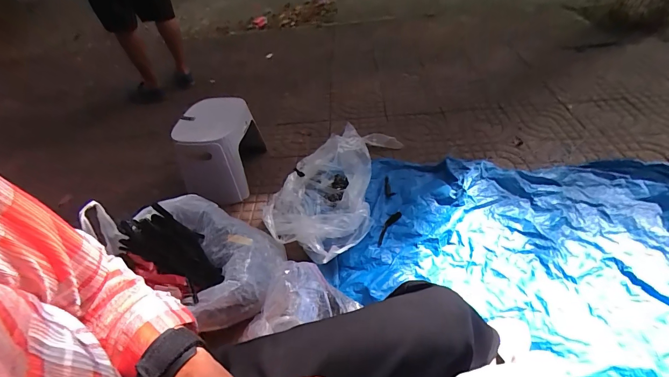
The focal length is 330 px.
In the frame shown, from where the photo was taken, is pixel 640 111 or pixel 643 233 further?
pixel 640 111

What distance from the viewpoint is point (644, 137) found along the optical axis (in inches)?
49.82

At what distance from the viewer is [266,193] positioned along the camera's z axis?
1.229 meters

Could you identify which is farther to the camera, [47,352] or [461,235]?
[461,235]

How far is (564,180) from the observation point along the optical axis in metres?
1.109

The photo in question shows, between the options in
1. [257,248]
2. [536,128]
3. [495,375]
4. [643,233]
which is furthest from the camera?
[536,128]

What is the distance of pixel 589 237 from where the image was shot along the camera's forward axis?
95.4 cm

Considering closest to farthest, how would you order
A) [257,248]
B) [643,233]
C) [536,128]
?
[257,248] → [643,233] → [536,128]

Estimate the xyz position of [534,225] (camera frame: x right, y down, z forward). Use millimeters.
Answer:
(587, 109, 979)

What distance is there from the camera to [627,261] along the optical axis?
0.889m

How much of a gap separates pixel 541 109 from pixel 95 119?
6.682 ft

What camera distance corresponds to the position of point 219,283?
2.397 ft

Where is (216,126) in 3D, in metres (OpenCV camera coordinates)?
(-0.395, -0.206, 1.119)

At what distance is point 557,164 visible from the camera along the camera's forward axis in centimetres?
117.4

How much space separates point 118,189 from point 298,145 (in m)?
0.773

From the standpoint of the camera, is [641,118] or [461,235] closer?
[461,235]

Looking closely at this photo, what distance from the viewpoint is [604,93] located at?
1541 millimetres

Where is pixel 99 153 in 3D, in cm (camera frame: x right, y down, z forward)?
(-103.6, -15.5, 147.5)

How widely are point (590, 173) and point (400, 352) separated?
3.705 ft

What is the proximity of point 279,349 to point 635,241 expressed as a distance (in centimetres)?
104.8

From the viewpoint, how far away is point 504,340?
75.8 cm

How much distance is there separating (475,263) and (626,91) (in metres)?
1.295

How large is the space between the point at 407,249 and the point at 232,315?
0.497 metres
